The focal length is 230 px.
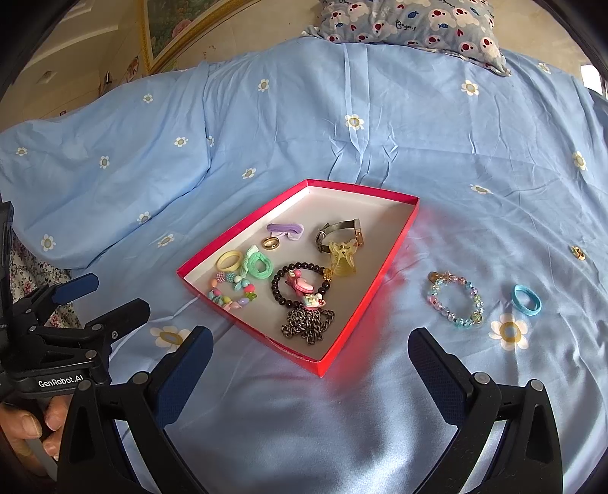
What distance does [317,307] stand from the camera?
211 millimetres

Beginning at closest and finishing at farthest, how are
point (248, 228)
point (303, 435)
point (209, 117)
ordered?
point (303, 435) → point (248, 228) → point (209, 117)

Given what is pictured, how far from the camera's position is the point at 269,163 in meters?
0.61

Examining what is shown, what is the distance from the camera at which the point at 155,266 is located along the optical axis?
0.36 meters

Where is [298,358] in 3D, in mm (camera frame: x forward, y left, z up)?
(158, 8, -70)

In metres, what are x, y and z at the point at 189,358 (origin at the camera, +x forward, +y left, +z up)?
(0.077, 0.046, -0.038)

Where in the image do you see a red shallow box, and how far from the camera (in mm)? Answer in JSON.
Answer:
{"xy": [374, 288], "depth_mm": 207}

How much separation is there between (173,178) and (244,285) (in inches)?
24.08

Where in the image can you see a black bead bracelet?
(278, 295)

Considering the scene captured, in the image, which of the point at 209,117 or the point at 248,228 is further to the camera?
the point at 209,117

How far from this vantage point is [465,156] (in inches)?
15.12

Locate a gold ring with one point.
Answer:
(271, 243)

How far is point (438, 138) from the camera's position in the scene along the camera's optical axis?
1.356 ft

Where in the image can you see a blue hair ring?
(526, 300)

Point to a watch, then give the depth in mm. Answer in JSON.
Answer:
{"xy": [339, 231], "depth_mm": 315}

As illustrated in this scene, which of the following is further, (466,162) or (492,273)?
(466,162)

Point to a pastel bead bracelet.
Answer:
(454, 300)

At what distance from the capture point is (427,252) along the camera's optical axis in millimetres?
257

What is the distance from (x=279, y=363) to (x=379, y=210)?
26.8 centimetres

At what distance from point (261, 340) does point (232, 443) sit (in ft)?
0.30

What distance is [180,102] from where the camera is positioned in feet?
2.15

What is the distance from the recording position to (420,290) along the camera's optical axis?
211 mm

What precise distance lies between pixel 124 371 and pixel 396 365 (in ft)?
0.75
